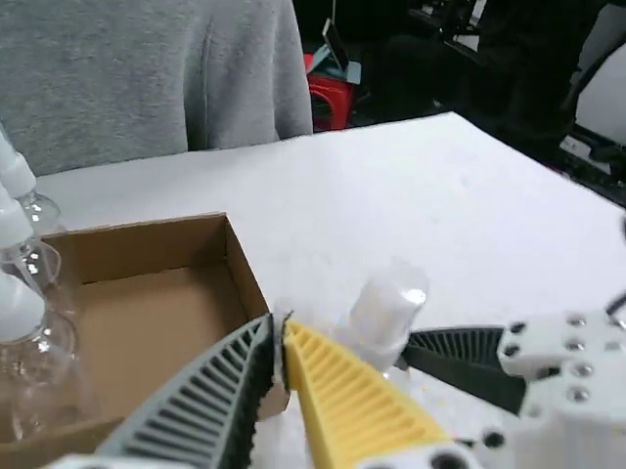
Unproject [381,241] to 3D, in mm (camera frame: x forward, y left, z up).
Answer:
(402, -62, -5)

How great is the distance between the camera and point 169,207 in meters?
0.413

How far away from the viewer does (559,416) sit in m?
0.109

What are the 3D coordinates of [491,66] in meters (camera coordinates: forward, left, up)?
(1.650, -0.660, 0.633)

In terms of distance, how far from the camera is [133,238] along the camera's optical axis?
0.334 metres

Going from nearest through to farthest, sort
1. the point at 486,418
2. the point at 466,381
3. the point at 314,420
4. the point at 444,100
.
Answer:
the point at 314,420 < the point at 466,381 < the point at 486,418 < the point at 444,100

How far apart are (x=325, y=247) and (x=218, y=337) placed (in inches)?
4.93

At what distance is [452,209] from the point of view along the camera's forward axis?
45.1 centimetres

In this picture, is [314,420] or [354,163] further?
[354,163]

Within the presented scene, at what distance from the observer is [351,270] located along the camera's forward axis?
1.221 feet

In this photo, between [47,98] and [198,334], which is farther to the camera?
[47,98]

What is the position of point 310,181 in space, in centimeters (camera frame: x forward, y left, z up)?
(46.7, 0.4, 5.9)

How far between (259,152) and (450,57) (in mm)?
1453

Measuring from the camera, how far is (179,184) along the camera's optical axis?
0.442 m

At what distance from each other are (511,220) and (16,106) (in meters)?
0.478

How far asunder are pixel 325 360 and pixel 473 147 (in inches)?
20.41

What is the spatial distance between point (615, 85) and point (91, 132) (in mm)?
2655

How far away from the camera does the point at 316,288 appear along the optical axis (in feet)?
1.159

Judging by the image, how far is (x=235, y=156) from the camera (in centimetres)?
49.0

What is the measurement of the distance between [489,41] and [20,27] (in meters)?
1.675

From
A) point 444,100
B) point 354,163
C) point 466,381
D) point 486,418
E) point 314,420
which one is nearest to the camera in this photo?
point 314,420

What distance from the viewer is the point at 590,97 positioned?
7.900 ft
